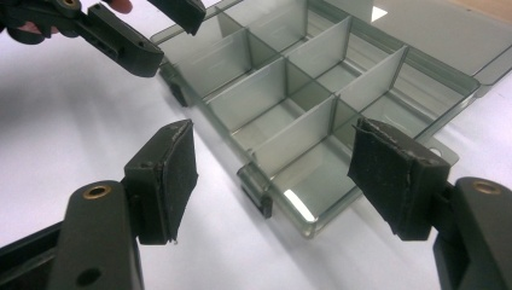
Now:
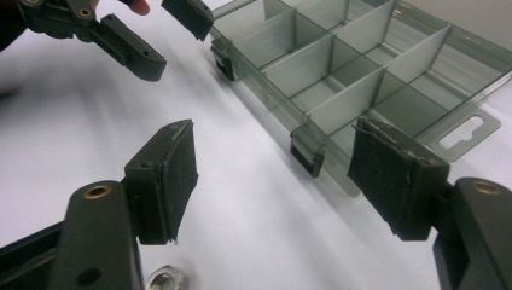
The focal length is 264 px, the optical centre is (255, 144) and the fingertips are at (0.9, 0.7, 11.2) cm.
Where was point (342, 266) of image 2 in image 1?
out of view
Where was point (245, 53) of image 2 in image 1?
[191, 80]
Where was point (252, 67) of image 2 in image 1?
[197, 96]
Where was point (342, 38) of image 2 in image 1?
[294, 60]
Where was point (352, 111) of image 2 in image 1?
[310, 139]
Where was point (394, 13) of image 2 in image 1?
[352, 31]
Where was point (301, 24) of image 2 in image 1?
[255, 44]
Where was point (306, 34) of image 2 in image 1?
[261, 54]
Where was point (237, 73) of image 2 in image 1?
[188, 99]
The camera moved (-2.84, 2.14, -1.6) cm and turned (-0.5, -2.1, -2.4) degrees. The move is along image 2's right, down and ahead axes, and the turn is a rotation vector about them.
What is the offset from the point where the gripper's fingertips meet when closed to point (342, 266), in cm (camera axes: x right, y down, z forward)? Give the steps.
Same point in image 1: out of view, so can't triangulate
Depth by eye ≈ 14.9 cm
Right of the camera = (x − centre x) × depth / focal length = (342 − 255) × 14.9 / 264 = 4.9 cm
Down from the camera = (y − centre y) × depth / focal length = (266 − 144) × 14.9 / 264 = 6.9 cm
From the fingertips = (right, down, depth) − fingertips = (4.9, 6.9, 14.9) − (0.9, 0.7, 11.2) = (4.0, 6.2, 3.7) cm
Would the fingertips close on that exact spot? no
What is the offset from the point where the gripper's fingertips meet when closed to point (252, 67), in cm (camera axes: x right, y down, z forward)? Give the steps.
Same point in image 1: (197, 96)
Lens distortion: small
Corrected for the turn = (197, 96) rotated by (0.5, 2.1, 2.4) degrees = (209, 92)
Disparity in x = 209 − 252 = -43 px
Pixels from centre = 209 − 255 = -46 px
Depth = (focal length × move right − pixels from centre × move ahead) / disparity = (264 × (-2.84) − (-46) × (-1.6)) / (-43) = (-749.76 − 73.6) / (-43) = -823.36 / (-43) = 19.1 cm
Right of the camera = (x − centre x) × depth / focal length = (252 − 255) × 19.1 / 264 = -0.2 cm
Down from the camera = (y − centre y) × depth / focal length = (67 − 144) × 19.1 / 264 = -5.6 cm
From the fingertips = (right, down, depth) − fingertips = (-0.2, -5.6, 19.1) − (0.9, 0.7, 11.2) = (-1.1, -6.3, 7.9) cm
Would the fingertips close on that exact spot? no
